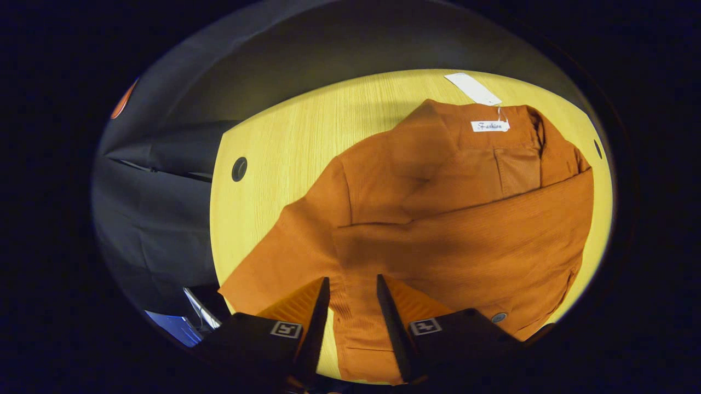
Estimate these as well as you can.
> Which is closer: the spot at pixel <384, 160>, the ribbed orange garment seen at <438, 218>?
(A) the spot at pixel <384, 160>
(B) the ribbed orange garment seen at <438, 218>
(B)
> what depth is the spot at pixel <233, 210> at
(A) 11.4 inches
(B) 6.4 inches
(A)
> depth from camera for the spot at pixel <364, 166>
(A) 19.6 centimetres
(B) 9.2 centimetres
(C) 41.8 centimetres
(A)
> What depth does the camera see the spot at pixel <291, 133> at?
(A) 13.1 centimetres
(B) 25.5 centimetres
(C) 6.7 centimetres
(B)
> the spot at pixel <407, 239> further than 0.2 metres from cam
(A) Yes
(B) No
(B)
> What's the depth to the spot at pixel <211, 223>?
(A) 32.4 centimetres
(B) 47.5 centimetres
(A)
